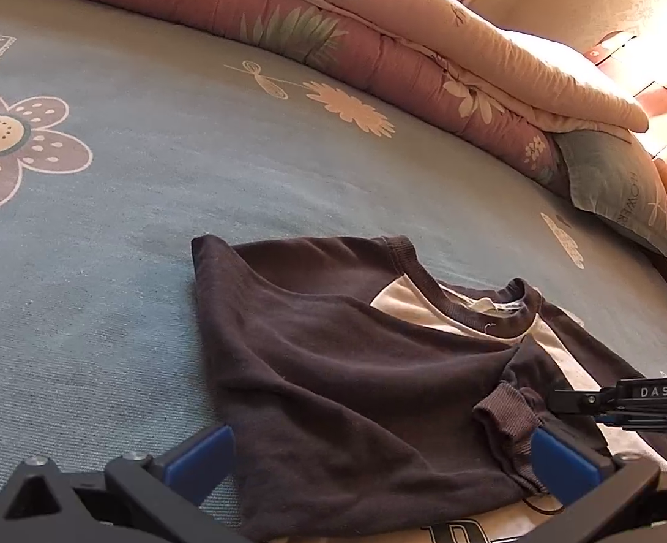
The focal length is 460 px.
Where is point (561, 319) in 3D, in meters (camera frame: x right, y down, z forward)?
(0.238, 0.047, 0.434)

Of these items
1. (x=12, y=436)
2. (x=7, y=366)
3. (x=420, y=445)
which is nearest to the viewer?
(x=12, y=436)

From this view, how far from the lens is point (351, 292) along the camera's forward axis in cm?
31.2

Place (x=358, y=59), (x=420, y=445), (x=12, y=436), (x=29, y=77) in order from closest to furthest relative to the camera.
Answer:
1. (x=12, y=436)
2. (x=420, y=445)
3. (x=29, y=77)
4. (x=358, y=59)

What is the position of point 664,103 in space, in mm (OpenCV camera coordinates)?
(1016, -569, 1091)

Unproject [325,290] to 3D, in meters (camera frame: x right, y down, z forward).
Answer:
(-0.005, 0.012, 0.303)

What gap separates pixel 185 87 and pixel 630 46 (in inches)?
64.12

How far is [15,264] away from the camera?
0.683 ft

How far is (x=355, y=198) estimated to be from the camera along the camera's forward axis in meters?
0.427

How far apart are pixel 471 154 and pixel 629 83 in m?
0.993

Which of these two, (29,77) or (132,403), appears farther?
(29,77)

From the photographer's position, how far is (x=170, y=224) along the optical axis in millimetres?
287

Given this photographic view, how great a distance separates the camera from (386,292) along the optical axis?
33.3 cm

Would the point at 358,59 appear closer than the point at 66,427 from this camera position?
No

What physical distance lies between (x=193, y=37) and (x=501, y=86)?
1.900 ft

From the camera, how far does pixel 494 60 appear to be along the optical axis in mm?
762

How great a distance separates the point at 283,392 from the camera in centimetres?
19.9

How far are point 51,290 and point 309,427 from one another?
153 mm

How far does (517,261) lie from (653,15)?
1.626 m

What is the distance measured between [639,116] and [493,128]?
418mm

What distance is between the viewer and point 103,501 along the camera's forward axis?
7.7cm

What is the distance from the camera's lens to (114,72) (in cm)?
41.3

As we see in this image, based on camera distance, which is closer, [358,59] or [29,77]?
[29,77]
